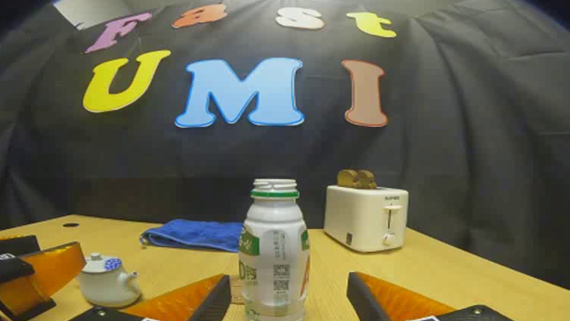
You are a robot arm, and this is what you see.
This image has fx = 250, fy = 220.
**Question:** What is the depth value of point (224, 42)?
**Answer:** Somewhere near 699 mm.

**Question:** What is the depth value of point (178, 236)?
**Answer:** Somewhere near 456 mm.

**Question:** What is the depth value of point (78, 310)?
**Answer:** Somewhere near 147 mm.

**Question:** What is the depth value of point (365, 249)?
**Answer:** Somewhere near 432 mm.

**Question:** What is the depth value of point (261, 305)?
**Answer:** Somewhere near 176 mm.

**Question:** What is the depth value of point (273, 305)?
**Answer:** Somewhere near 175 mm.

**Question:** Find the distance between point (97, 76) and the camera.
**Answer:** Somewhere near 686 mm.

